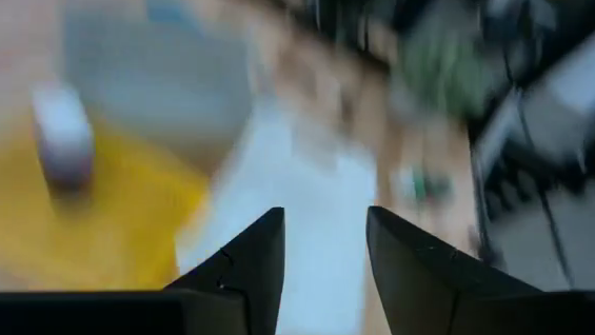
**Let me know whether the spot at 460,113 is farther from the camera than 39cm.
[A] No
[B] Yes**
[B]

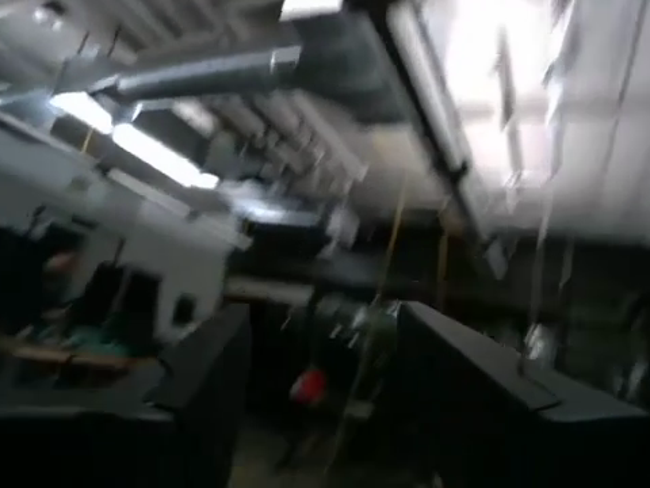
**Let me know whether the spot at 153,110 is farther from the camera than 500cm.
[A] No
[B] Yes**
[A]

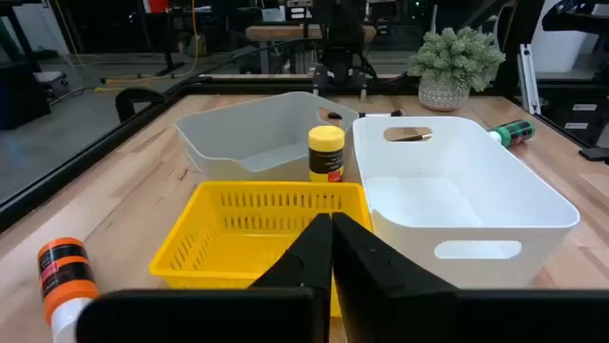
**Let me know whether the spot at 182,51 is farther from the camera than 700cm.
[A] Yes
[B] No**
[B]

